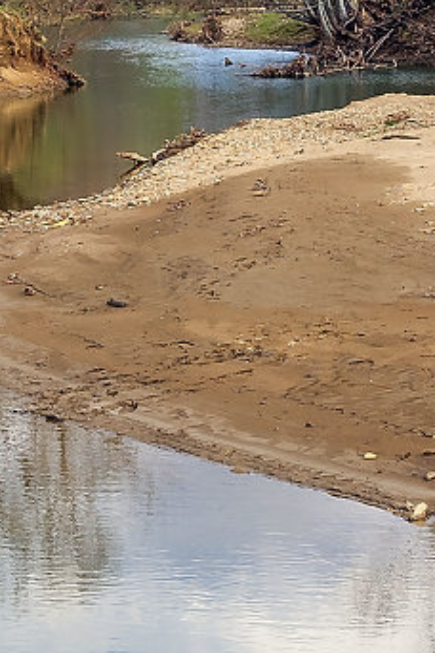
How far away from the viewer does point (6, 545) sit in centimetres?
787

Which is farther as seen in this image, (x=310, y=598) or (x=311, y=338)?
(x=311, y=338)

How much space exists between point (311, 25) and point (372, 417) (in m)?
33.8

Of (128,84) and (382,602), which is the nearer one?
(382,602)

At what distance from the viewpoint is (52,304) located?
1205 cm

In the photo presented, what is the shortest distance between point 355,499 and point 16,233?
7.59 metres

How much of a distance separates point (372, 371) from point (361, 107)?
11.5m

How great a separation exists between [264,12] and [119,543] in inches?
1868

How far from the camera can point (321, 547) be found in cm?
768

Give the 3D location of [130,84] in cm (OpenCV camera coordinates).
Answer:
(-184, -511, 3399)

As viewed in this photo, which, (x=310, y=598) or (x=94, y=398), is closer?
(x=310, y=598)

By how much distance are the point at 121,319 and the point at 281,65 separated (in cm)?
2708

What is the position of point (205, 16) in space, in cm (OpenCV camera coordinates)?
(-43, -1071, 5549)

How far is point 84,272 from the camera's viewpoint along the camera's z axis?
1278 cm

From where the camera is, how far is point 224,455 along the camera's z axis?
29.0 feet

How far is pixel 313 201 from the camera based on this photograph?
13450 mm

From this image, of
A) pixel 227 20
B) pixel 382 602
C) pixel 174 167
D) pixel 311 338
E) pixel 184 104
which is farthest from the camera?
pixel 227 20

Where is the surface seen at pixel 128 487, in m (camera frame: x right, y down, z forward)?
(-0.47, 0.85, 8.50)

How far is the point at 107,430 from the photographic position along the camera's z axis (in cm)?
933

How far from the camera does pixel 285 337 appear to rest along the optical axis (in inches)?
414

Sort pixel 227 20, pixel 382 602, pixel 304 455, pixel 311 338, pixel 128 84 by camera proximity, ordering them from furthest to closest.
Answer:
pixel 227 20
pixel 128 84
pixel 311 338
pixel 304 455
pixel 382 602

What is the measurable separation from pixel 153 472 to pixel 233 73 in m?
28.7

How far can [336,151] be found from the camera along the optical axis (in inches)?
631
